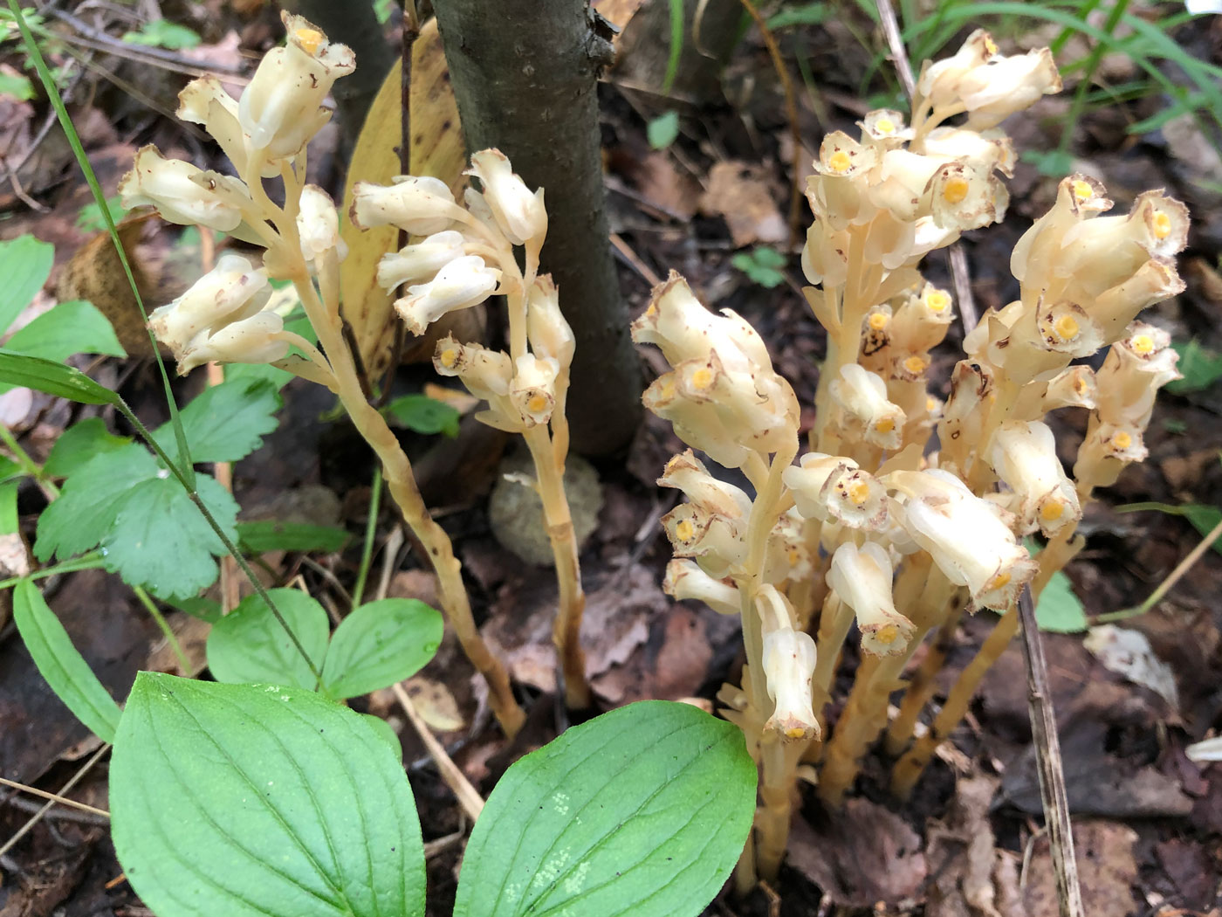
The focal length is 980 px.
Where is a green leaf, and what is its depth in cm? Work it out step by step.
Position in the image: (140, 522)
Edge pixels: (54, 503), (232, 537)
Size in pixels = √((232 − 54)² + (537 − 503)²) = 181 px
Real size ≈ 3.2 cm
Distance from the camera = focal length × real size ÷ size in pixels = 980 × 3.2 ÷ 181 = 17.3 cm
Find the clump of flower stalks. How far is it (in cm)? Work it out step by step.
Position in the image: (895, 442)
Edge pixels: (742, 882), (1047, 51)
Size in pixels = √((1047 − 742)² + (882 − 51)²) = 885 px
Real size ≈ 12.6 cm
Distance from the camera = focal length × real size ÷ size in pixels = 980 × 12.6 ÷ 885 = 14.0 cm
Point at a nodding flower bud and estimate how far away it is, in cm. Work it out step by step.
Position in the image: (786, 668)
Edge pixels: (772, 586), (799, 740)
Size in pixels = √((799 − 772)² + (740 − 586)²) = 156 px
Real size ≈ 2.2 cm
Distance from the camera = focal length × real size ÷ size in pixels = 980 × 2.2 ÷ 156 = 13.8 cm
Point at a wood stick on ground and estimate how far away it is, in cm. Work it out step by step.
Position in the image: (442, 758)
Edge pixels: (394, 685), (478, 817)
Size in pixels = √((478 − 394)² + (817 − 685)²) = 156 px
Real size ≈ 3.2 cm
Distance from the camera = focal length × real size ÷ size in pixels = 980 × 3.2 ÷ 156 = 20.1 cm
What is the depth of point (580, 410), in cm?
22.9
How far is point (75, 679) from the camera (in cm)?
17.8
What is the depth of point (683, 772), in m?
0.144
